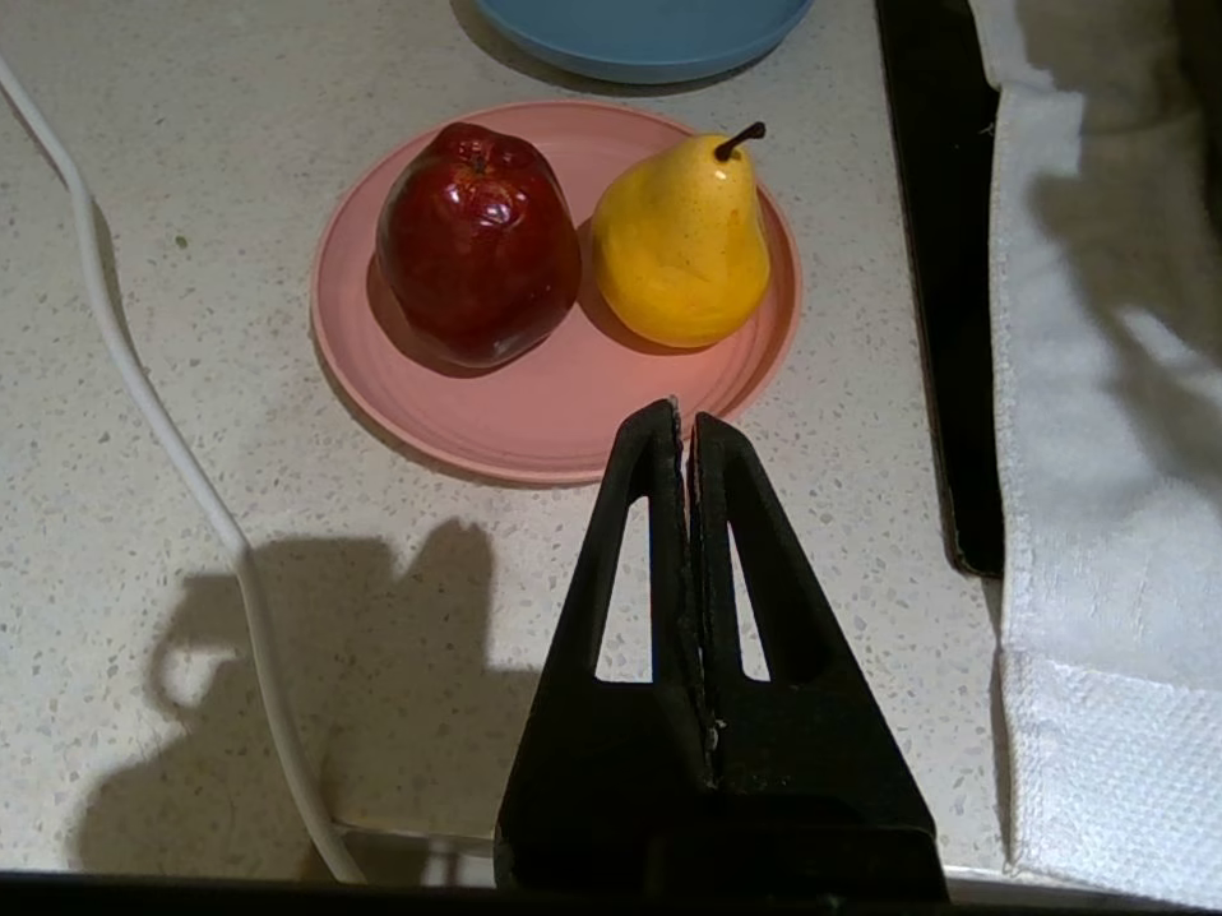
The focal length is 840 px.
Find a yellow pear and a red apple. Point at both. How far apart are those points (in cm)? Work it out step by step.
Yellow pear: pixel (679, 246), depth: about 29.3 cm
Red apple: pixel (475, 231), depth: about 27.2 cm
Difference across the image: about 6.9 cm
Depth difference = 29.3 - 27.2 = 2.1 cm
Distance = sqrt(difference across the image^2 + depth difference^2) = sqrt(6.9^2 + 2.1^2) = 7.2 cm
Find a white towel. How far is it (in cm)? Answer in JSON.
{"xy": [1207, 610], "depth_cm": 29.5}
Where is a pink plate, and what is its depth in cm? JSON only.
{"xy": [515, 422], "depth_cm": 32.4}
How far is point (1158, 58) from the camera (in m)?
0.430
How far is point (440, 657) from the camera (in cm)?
28.5
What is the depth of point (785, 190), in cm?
40.0
